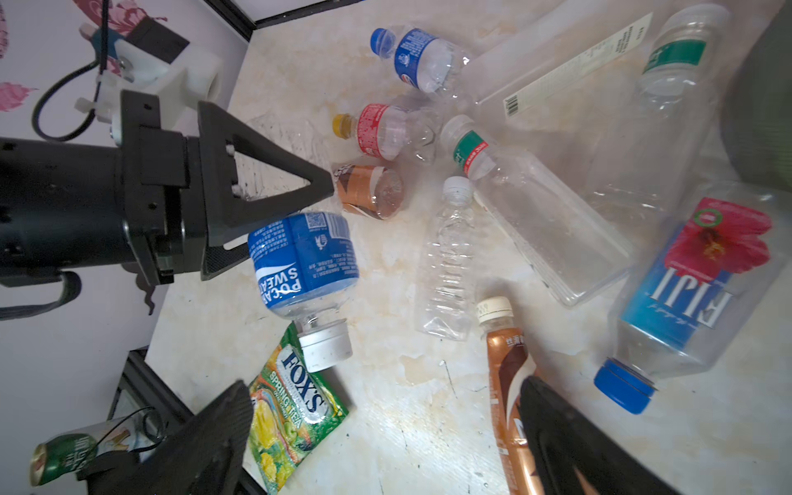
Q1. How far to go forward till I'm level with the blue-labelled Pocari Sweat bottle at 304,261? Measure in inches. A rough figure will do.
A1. roughly 3 inches

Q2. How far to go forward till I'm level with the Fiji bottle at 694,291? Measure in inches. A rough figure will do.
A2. roughly 3 inches

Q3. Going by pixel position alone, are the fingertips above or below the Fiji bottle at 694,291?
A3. below

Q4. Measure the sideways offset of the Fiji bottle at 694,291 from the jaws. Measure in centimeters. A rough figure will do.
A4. right 20 centimeters

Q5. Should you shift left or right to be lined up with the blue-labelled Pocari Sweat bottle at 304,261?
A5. left

